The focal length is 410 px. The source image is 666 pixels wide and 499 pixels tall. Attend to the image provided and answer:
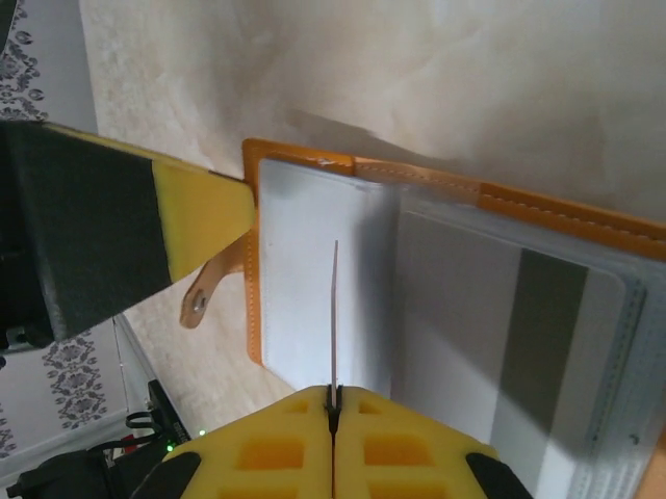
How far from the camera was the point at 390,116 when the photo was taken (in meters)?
0.122

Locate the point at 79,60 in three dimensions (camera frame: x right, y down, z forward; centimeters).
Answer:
(-30.4, -23.2, 48.6)

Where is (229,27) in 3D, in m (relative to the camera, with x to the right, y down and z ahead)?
(-0.047, -0.103, 0.184)

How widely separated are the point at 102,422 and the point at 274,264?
0.747m

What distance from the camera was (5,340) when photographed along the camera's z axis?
0.111m

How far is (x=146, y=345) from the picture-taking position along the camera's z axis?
1.612ft

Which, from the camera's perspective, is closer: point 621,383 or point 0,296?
point 621,383

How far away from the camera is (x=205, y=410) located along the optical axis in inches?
13.75

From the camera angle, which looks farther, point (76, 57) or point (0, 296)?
point (76, 57)

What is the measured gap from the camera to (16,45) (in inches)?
17.62

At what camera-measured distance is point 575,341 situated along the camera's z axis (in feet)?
0.255

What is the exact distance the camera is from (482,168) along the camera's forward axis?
10.3 cm

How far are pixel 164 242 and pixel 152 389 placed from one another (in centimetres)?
42.8

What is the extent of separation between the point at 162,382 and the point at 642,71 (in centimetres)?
49.7

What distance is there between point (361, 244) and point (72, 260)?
0.255 ft

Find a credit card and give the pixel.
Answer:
(334,312)

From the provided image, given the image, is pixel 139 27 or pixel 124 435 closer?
pixel 139 27

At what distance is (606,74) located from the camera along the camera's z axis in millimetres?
78
